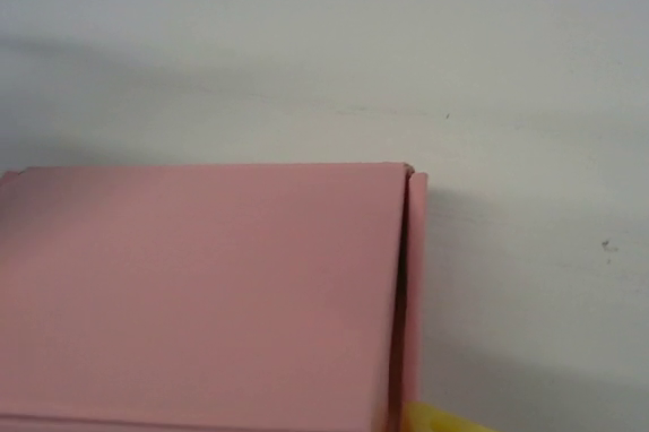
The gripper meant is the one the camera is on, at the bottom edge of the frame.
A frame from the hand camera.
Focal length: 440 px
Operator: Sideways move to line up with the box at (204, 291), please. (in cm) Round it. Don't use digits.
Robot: left five centimetres
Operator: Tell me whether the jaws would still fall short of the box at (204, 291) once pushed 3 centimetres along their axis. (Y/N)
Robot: Y
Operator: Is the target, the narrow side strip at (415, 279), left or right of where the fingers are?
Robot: right
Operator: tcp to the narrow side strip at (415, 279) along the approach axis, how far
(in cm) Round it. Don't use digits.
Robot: seven centimetres
